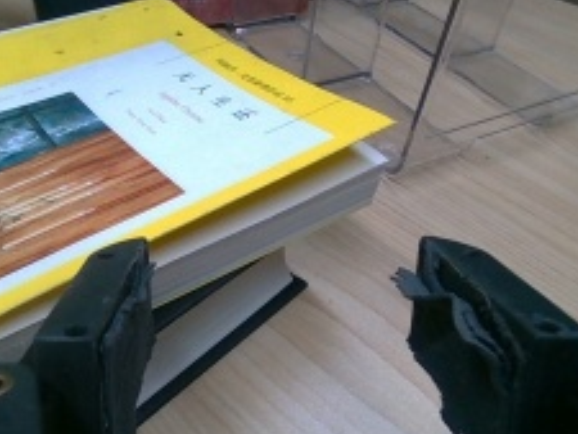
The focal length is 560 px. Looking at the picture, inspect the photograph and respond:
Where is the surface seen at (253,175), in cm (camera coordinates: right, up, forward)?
(-1.0, 1.1, 15.1)

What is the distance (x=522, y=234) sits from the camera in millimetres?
244

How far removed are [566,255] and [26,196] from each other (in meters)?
0.207

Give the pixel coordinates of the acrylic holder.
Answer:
[463, 34]

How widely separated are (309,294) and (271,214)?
62 mm

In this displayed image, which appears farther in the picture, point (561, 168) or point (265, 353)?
point (561, 168)

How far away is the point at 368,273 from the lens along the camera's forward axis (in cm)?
21.8

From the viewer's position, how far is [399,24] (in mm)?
385

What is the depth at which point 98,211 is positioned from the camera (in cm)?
14.0

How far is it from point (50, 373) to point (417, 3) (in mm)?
405

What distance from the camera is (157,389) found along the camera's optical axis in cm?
16.8

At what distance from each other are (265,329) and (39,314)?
8.9cm

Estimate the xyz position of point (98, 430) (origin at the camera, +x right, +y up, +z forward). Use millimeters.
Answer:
(-24, -27, 68)

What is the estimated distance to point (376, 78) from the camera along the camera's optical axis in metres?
0.330

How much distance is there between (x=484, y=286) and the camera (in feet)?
0.279

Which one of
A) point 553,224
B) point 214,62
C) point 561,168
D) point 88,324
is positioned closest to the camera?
point 88,324

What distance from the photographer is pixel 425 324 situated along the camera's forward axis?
0.313 feet

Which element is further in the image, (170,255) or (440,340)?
(170,255)
